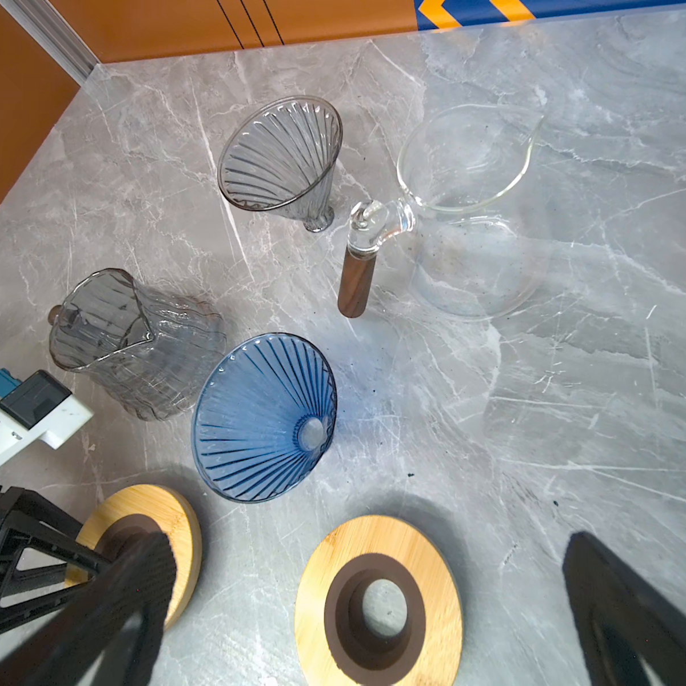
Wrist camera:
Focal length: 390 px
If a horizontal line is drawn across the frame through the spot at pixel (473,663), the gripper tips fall above it.
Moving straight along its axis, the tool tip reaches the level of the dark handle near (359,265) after 17.7 centimeters.
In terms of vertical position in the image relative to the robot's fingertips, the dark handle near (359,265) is further up.
